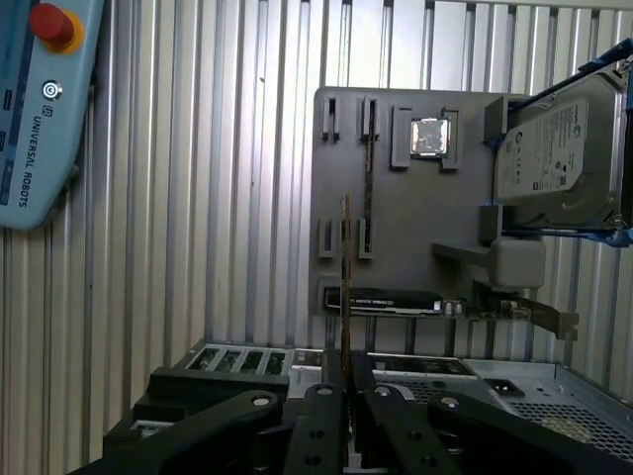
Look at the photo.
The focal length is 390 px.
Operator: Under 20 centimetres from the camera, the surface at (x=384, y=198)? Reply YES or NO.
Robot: NO
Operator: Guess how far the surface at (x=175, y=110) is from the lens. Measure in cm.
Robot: Approx. 36.8 centimetres
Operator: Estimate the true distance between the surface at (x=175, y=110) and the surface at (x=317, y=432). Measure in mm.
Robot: Approx. 351 millimetres
